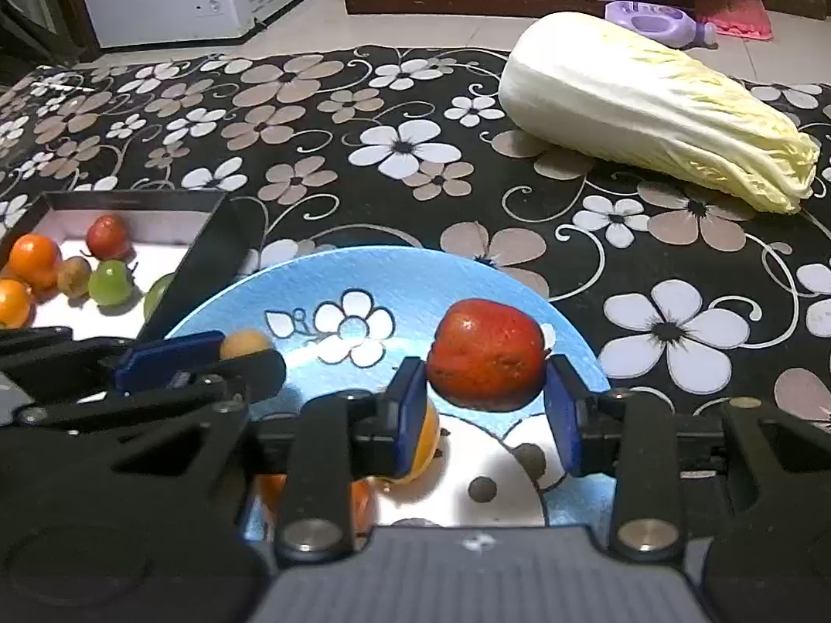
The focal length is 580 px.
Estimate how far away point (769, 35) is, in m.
1.580
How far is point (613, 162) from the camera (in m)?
0.366
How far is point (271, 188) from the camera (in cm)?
37.1
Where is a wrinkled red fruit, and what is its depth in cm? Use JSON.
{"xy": [486, 362], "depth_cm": 13.5}
